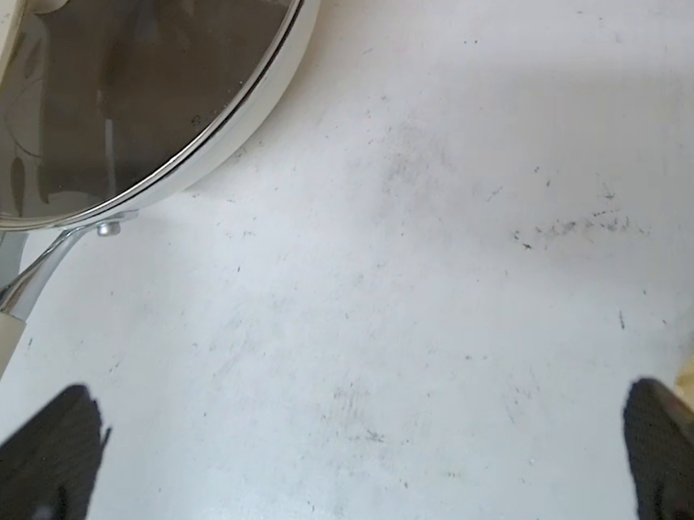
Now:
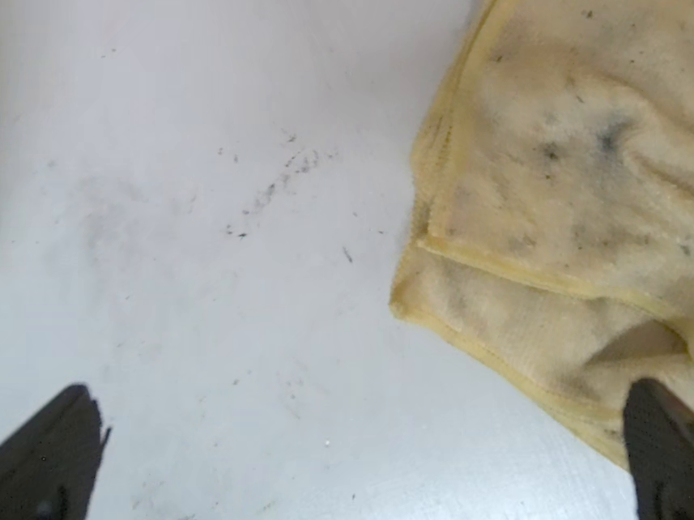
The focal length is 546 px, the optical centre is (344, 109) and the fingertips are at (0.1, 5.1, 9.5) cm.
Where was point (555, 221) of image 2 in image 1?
out of view
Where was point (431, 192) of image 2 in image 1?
out of view
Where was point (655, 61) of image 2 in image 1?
out of view
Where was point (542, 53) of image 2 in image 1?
out of view
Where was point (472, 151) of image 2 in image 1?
out of view
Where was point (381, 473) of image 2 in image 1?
[572, 519]
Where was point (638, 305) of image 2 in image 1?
out of view
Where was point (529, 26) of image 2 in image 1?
out of view
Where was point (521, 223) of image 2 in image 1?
out of view
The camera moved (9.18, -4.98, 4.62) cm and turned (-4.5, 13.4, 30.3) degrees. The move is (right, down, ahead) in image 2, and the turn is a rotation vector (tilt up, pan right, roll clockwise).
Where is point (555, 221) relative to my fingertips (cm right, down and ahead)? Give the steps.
Match in image 1: out of view, so can't triangulate
Depth by eye ≈ 20.9 cm
Right of the camera ≈ 8.1 cm
Down from the camera ≈ 4.0 cm
Offset = (right, down, depth) - fingertips = (8.1, 4.0, 20.9) - (0.1, 5.1, 9.5) = (8.0, -1.1, 11.4) cm
Would closing now pinch that exact spot? no
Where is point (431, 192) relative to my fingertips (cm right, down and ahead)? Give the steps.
Match in image 1: out of view, so can't triangulate
Depth by eye ≈ 21.9 cm
Right of the camera ≈ 3.5 cm
Down from the camera ≈ 3.1 cm
Offset = (right, down, depth) - fingertips = (3.5, 3.1, 21.9) - (0.1, 5.1, 9.5) = (3.4, -2.0, 12.4) cm
Would closing now pinch that exact spot? no
